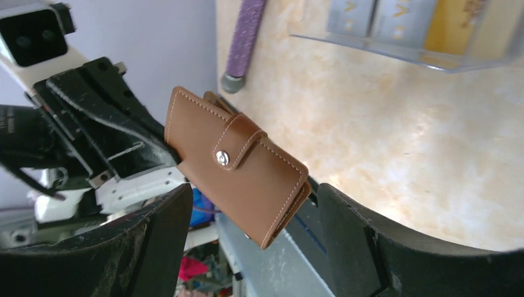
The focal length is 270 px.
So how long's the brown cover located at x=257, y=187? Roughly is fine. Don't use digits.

Eleven centimetres.

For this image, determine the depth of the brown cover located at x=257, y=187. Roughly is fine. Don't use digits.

Seventeen centimetres.

